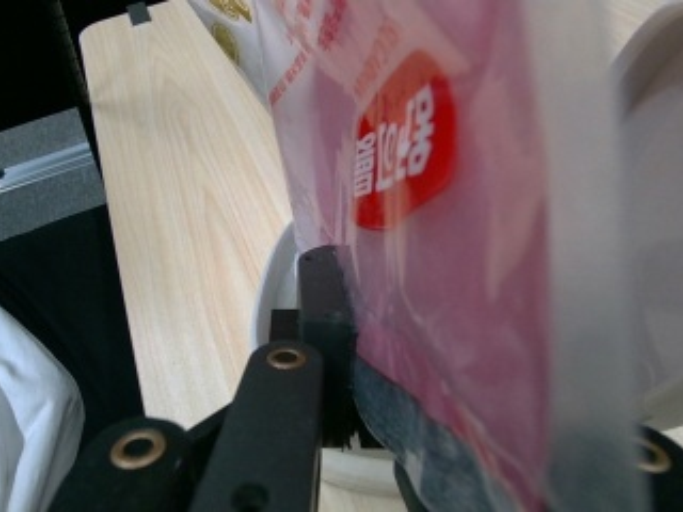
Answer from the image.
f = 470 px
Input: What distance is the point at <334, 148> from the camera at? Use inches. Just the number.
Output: 3.5
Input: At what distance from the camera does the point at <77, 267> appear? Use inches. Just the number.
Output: 14.8
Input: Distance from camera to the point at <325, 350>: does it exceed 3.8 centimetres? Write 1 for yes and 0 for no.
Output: 1
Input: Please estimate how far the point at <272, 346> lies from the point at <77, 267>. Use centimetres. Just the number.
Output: 36.8
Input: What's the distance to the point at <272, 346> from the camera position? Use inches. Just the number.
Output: 3.0
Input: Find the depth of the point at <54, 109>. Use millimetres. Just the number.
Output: 1201
